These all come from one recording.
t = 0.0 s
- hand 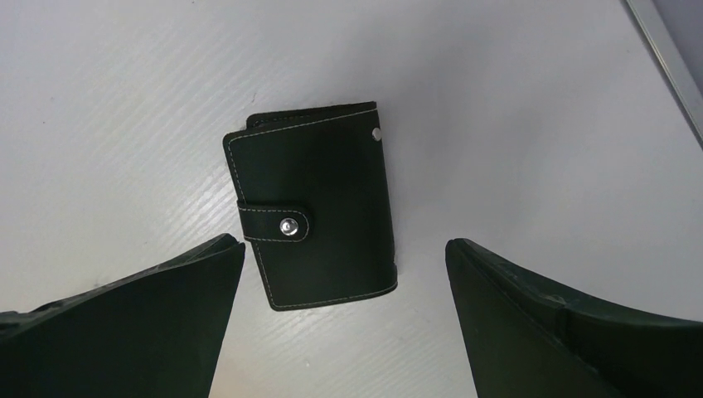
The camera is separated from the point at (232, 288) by fourteen centimetres.
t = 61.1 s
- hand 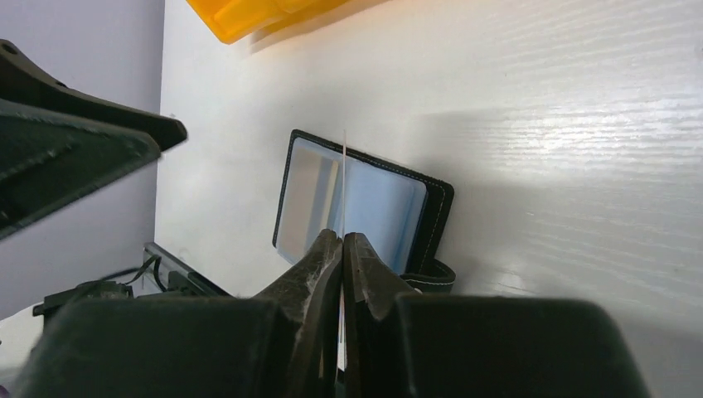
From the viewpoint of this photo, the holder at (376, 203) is twenty-two centimetres away.
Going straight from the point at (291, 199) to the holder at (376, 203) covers ten centimetres.
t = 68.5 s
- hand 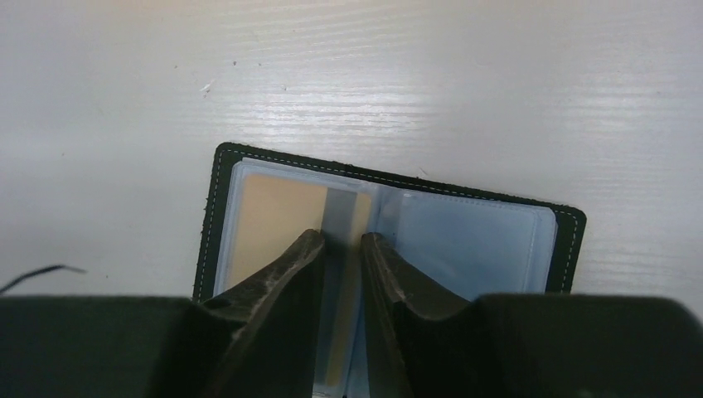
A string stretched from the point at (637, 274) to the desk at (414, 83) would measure twelve centimetres.
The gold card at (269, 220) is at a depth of sixteen centimetres.
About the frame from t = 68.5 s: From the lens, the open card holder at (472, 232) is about fifteen centimetres away.
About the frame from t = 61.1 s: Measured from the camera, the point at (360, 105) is twenty-four centimetres away.
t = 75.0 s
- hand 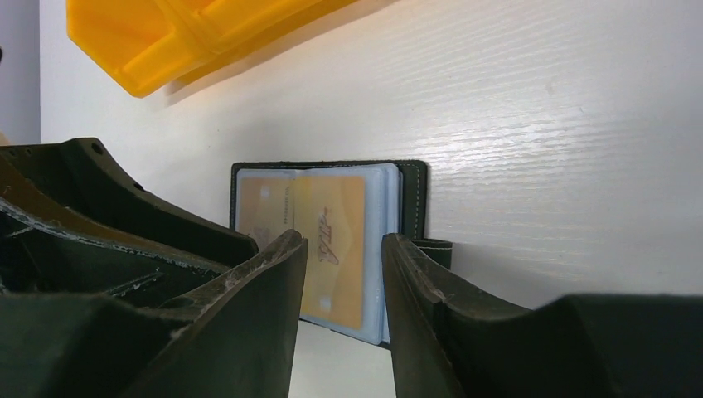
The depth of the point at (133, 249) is sixteen centimetres.
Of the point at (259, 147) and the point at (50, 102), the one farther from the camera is the point at (50, 102).
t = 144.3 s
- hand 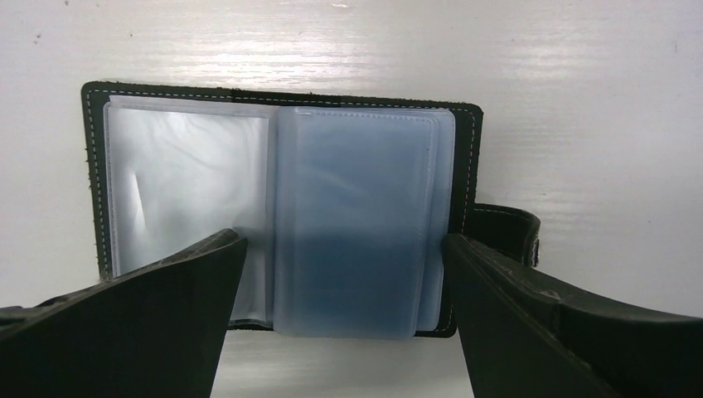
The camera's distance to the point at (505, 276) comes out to nine centimetres.
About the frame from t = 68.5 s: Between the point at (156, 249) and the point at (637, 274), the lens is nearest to the point at (637, 274).
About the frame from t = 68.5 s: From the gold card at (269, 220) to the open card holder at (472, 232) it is nine centimetres.
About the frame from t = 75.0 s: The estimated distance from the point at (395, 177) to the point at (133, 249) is thirteen centimetres.
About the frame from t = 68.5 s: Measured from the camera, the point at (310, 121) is sixteen centimetres away.
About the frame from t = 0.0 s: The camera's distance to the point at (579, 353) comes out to six centimetres.
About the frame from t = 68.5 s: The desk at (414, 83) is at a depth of fifteen centimetres.
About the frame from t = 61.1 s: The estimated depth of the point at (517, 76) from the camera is sixteen centimetres.
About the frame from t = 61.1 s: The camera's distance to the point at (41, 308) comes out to thirty-nine centimetres.
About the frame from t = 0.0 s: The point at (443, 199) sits twenty-one centimetres from the camera.
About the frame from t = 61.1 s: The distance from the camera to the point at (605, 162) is fourteen centimetres.
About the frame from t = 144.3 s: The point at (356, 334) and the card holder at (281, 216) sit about six centimetres from each other.
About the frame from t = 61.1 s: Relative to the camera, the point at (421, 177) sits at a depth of twenty centimetres.
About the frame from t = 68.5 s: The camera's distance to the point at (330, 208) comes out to fifteen centimetres.
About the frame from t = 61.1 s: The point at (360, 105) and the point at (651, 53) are fifteen centimetres apart.
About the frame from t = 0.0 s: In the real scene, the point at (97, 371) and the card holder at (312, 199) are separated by thirteen centimetres, point to point.
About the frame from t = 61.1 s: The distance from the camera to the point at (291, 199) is twenty-nine centimetres.
